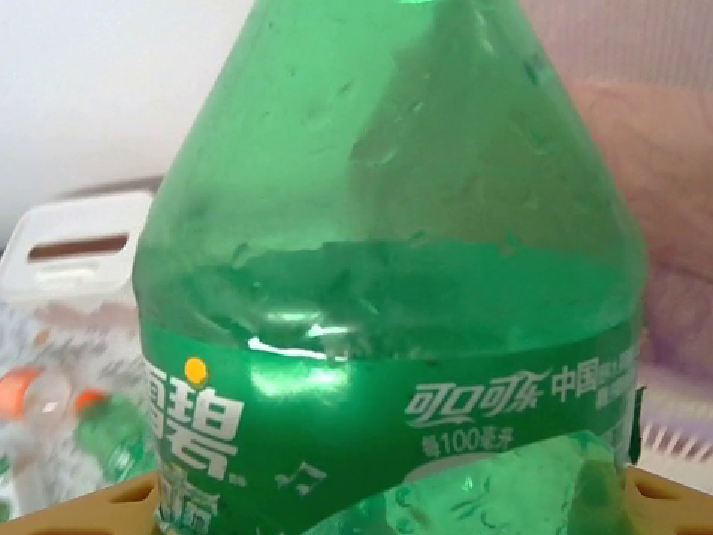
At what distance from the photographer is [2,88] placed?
61.0 centimetres

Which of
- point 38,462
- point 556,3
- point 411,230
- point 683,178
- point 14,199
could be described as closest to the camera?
point 411,230

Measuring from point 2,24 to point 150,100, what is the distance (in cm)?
13.4

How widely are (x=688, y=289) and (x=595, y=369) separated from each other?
49.4 cm

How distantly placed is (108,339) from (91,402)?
11.0 cm

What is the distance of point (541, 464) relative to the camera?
6.0cm

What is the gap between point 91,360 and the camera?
679 mm

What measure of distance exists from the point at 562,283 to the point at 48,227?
726 millimetres

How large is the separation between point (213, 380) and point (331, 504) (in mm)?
17

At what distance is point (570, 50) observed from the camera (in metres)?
0.359

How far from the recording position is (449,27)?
6.4cm

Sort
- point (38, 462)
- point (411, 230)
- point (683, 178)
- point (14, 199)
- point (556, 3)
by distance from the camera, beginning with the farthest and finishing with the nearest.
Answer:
point (14, 199) > point (38, 462) > point (683, 178) > point (556, 3) > point (411, 230)

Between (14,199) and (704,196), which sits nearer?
(704,196)

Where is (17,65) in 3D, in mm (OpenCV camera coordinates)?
(-323, -193, 581)

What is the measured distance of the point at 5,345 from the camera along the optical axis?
0.738 metres

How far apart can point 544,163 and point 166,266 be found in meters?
0.043

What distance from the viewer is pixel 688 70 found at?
0.334 metres

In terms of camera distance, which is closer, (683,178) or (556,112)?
(556,112)

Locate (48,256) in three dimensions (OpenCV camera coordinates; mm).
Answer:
(-337, -12, 663)

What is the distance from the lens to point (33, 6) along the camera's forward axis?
522 mm

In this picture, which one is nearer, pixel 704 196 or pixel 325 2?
pixel 325 2

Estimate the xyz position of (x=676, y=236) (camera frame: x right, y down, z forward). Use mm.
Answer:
(261, -25, 464)

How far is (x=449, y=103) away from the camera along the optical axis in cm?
6.3
